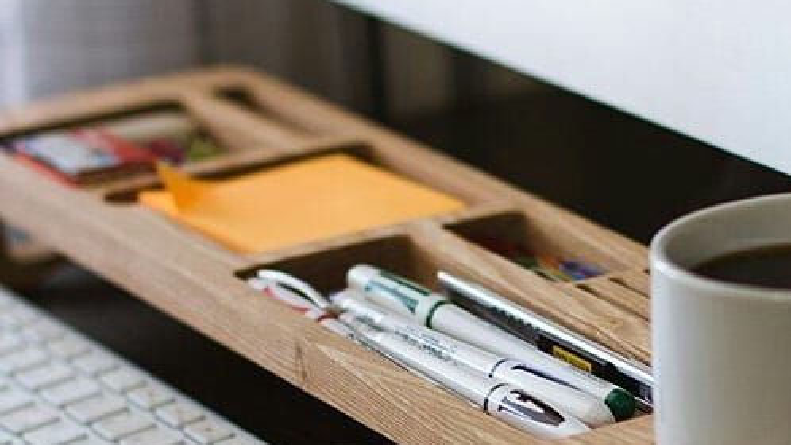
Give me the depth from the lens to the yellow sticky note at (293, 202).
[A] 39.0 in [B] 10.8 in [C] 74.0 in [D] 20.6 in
A
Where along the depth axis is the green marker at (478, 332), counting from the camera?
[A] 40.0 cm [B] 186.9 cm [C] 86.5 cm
C
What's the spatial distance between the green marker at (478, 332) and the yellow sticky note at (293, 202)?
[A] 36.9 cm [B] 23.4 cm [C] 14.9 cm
C
